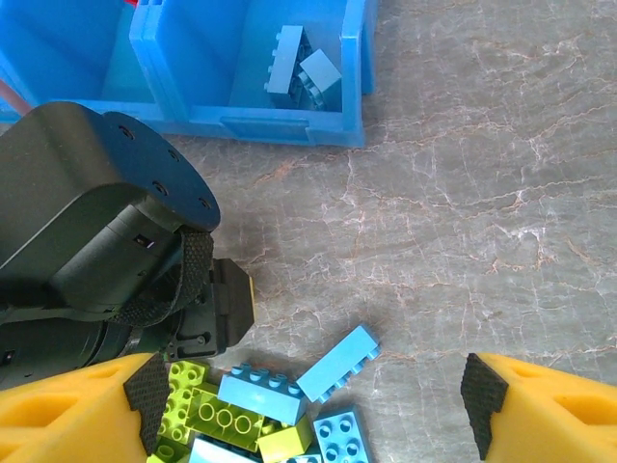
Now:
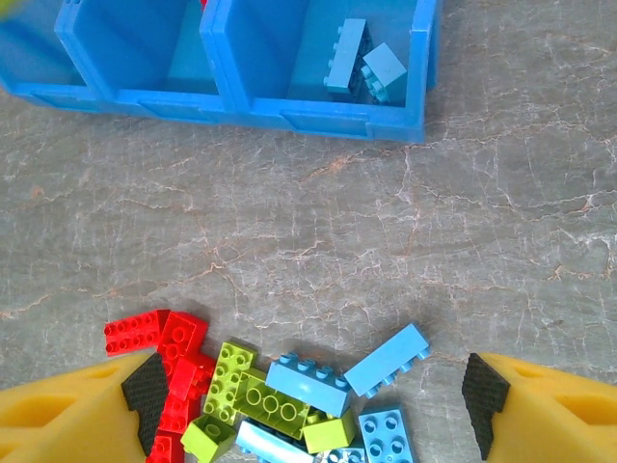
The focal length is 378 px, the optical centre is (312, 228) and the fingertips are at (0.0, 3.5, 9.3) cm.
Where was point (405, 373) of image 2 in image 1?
[357, 374]
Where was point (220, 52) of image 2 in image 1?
[152, 59]
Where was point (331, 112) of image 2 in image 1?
[270, 118]
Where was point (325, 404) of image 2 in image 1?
[279, 413]
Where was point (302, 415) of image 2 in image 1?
[257, 426]
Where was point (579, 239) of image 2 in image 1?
[512, 233]
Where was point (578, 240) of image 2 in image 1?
[512, 234]
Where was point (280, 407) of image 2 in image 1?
[234, 420]
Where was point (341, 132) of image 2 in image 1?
[283, 138]
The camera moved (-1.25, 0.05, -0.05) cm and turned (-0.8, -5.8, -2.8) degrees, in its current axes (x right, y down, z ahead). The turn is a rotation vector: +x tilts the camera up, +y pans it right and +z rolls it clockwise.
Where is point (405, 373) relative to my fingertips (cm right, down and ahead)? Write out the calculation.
Match in image 1: (357, 374)
Lens distortion: small
Corrected for the turn = (357, 374) rotated by (0.8, 5.8, 2.8) degrees = (389, 373)
Disparity in x = 389 - 405 = -16 px
Pixels from centre = 389 - 312 = 77 px
Depth = (focal length × move right - pixels from centre × move ahead) / disparity = (378 × (-1.25) - 77 × (-0.05)) / (-16) = (-472.5 - (-3.85)) / (-16) = -468.65 / (-16) = 29.3 cm
Right of the camera ≈ 7.3 cm
Down from the camera ≈ 11.3 cm
From the fingertips = (right, down, depth) - fingertips = (7.3, 11.3, 29.3) - (0.0, 3.5, 9.3) = (7.3, 7.8, 20.0) cm
Between the fingers? no
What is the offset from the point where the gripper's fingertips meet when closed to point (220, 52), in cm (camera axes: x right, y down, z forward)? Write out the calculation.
Match in image 1: (152, 59)
Lens distortion: small
Corrected for the turn = (152, 59) rotated by (0.8, 5.8, 2.8) degrees = (203, 52)
Disparity in x = 203 - 220 = -17 px
Pixels from centre = 203 - 312 = -109 px
Depth = (focal length × move right - pixels from centre × move ahead) / disparity = (378 × (-1.25) - (-109) × (-0.05)) / (-17) = (-472.5 - 5.45) / (-17) = -477.95 / (-17) = 28.1 cm
Right of the camera = (x - centre x) × depth / focal length = (220 - 312) × 28.1 / 378 = -6.8 cm
Down from the camera = (y - centre y) × depth / focal length = (52 - 228) × 28.1 / 378 = -13.1 cm
From the fingertips = (right, down, depth) - fingertips = (-6.8, -13.1, 28.1) - (0.0, 3.5, 9.3) = (-6.8, -16.6, 18.8) cm
Between the fingers? no
